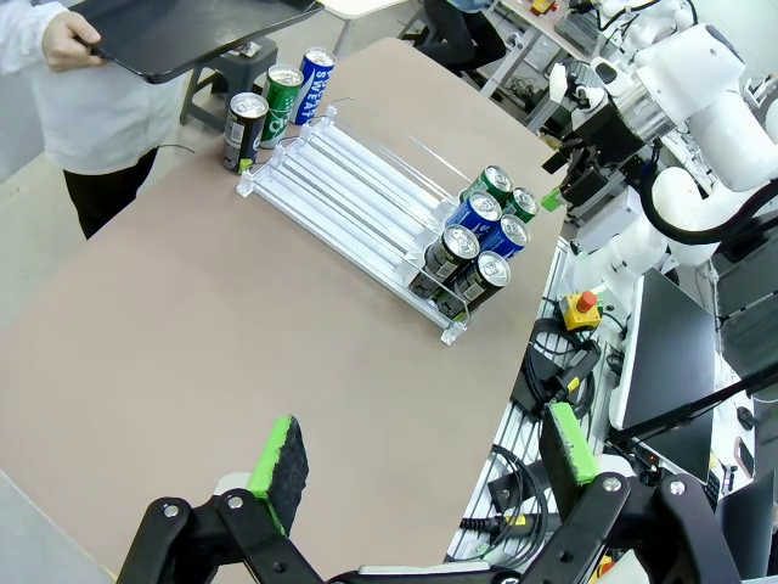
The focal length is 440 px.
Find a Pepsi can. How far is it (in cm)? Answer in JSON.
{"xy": [479, 212], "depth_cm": 56.8}
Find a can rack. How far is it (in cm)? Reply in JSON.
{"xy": [336, 181], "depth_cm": 67.2}
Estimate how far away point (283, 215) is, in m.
0.61
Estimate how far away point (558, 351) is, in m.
0.93
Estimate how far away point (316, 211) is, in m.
0.63
